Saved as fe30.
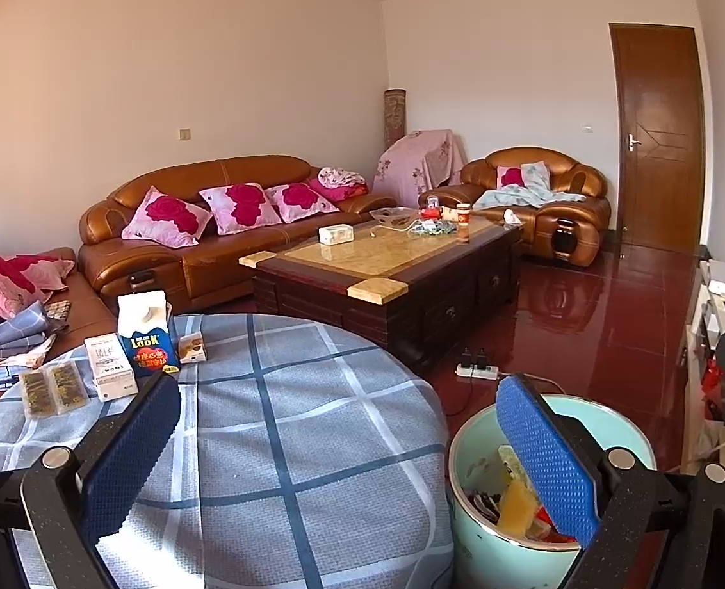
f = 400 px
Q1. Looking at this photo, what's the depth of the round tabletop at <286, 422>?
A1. The round tabletop at <286, 422> is at a depth of 40.3 cm.

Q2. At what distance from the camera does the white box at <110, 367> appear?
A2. As far as I can tell, the white box at <110, 367> is 42.8 cm from the camera.

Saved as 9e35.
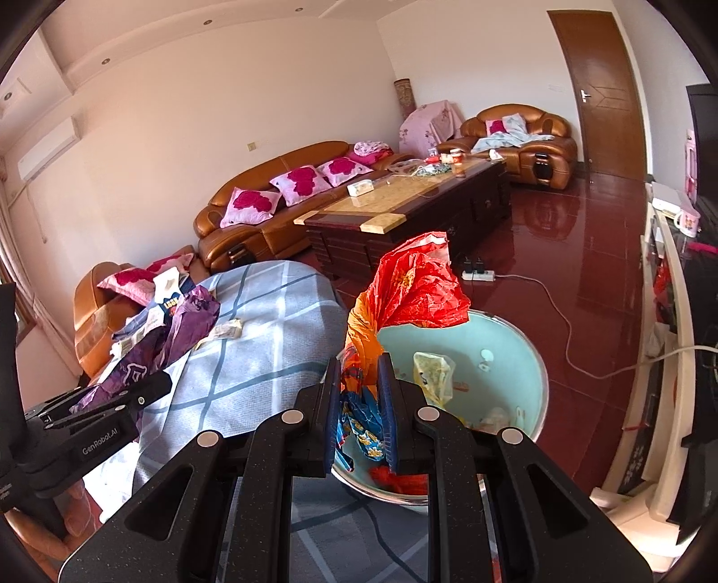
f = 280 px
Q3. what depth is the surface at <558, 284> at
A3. The camera sees the surface at <558, 284> at a depth of 105.6 cm.

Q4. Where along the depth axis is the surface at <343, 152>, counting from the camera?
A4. From the lens, the surface at <343, 152> is about 280.2 cm away.

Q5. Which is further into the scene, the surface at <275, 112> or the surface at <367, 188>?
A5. Given the surface at <275, 112> and the surface at <367, 188>, the farther one from the lens is the surface at <275, 112>.

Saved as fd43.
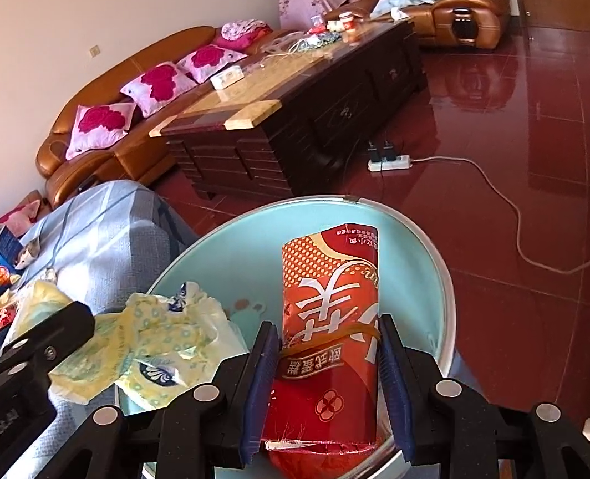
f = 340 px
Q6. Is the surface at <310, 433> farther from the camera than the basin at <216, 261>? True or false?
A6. False.

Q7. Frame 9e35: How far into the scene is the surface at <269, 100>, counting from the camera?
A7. The surface at <269, 100> is at a depth of 251.2 cm.

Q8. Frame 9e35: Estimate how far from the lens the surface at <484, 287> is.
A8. The estimated depth of the surface at <484, 287> from the camera is 122.5 cm.

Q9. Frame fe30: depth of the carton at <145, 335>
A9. The estimated depth of the carton at <145, 335> from the camera is 47.0 cm.

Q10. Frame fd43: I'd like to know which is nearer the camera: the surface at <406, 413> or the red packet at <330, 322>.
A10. Between the surface at <406, 413> and the red packet at <330, 322>, the one closer to the camera is the surface at <406, 413>.

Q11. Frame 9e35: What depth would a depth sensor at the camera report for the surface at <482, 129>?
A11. The surface at <482, 129> sits 255.2 cm from the camera.

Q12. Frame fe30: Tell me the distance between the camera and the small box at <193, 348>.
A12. From where the picture was taken, the small box at <193, 348> is about 51.7 cm away.

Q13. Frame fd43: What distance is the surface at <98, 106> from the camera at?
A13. The surface at <98, 106> appears at a camera distance of 204.4 cm.

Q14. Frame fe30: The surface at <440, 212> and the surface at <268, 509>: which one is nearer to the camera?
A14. Between the surface at <440, 212> and the surface at <268, 509>, the one closer to the camera is the surface at <268, 509>.

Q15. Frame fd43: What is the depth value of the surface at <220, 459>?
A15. The range from the camera to the surface at <220, 459> is 6.3 cm.

